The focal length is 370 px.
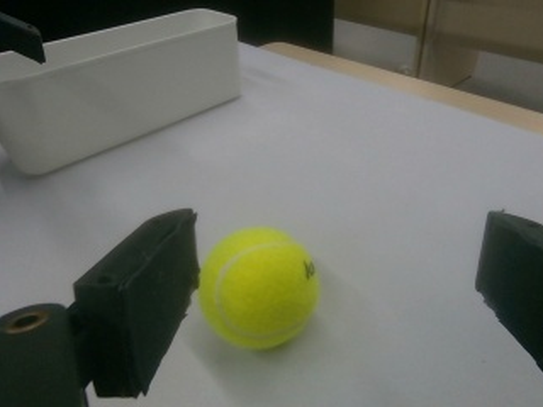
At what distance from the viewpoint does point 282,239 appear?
0.199 m

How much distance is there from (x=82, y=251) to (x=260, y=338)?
18.0 centimetres

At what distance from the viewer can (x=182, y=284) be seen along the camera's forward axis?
8.5cm

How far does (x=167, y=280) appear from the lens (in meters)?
0.078

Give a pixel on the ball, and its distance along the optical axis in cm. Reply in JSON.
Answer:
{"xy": [260, 287], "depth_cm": 18.1}

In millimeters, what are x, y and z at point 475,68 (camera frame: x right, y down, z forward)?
(1242, -820, 2130)

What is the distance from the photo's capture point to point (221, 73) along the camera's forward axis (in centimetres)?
45.3

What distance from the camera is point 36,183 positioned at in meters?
0.377

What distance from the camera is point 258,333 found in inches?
7.36

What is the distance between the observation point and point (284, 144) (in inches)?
15.47

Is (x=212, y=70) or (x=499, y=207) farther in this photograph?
(x=212, y=70)

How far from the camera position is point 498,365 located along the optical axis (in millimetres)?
196

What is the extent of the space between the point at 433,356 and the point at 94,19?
1.331 meters

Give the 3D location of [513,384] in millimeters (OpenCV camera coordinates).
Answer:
(131, 98, 187)

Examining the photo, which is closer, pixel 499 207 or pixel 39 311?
pixel 39 311

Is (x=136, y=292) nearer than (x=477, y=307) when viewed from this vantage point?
Yes
